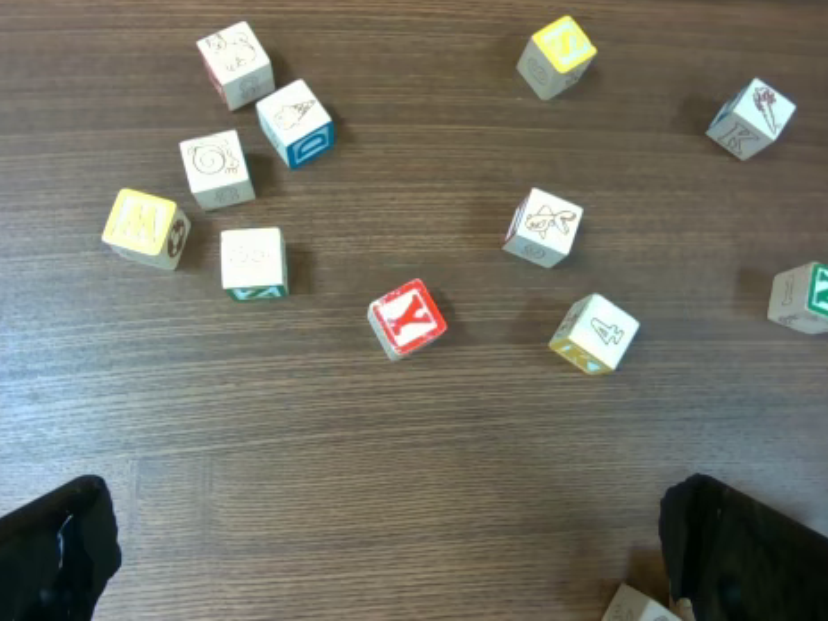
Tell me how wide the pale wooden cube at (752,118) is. Approx. 0.035 m.
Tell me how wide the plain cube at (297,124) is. Approx. 0.034 m.
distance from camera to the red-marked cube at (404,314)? Approx. 0.291 m.
